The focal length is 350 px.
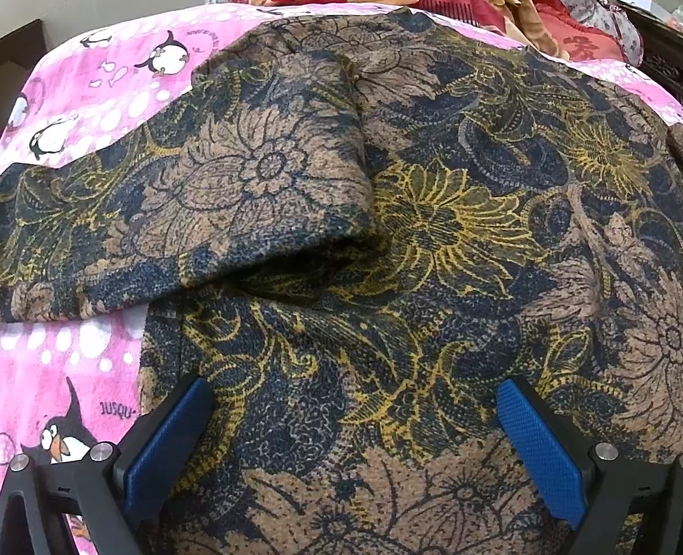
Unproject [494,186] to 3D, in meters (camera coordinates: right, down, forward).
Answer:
(0.079, -0.048, 0.161)

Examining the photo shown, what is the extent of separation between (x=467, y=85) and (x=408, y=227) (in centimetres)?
13.5

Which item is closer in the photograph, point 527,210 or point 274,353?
point 274,353

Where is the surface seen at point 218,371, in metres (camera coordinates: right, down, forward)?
(-0.039, 0.029, 0.102)

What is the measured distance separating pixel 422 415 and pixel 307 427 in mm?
35

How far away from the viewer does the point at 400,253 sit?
5.41 inches

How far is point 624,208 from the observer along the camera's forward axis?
0.160 m

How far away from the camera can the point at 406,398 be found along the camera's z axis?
0.333 ft

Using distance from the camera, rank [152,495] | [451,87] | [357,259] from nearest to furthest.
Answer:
[152,495], [357,259], [451,87]

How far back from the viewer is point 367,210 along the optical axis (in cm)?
11.1

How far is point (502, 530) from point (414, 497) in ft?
0.096

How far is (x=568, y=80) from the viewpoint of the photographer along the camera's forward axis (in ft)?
0.727

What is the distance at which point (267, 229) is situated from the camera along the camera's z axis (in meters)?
0.109

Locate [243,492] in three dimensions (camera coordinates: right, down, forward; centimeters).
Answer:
(-2.9, 6.1, 8.2)

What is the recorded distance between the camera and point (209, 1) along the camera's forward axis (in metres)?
0.657

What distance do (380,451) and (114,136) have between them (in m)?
0.240

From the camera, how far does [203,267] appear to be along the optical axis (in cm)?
10.5

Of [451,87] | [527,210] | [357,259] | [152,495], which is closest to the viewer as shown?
[152,495]

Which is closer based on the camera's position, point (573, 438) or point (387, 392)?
point (573, 438)

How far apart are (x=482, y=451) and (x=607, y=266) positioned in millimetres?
116

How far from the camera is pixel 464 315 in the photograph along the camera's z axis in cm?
11.6

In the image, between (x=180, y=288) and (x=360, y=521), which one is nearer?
(x=360, y=521)

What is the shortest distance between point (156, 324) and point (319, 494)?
77mm
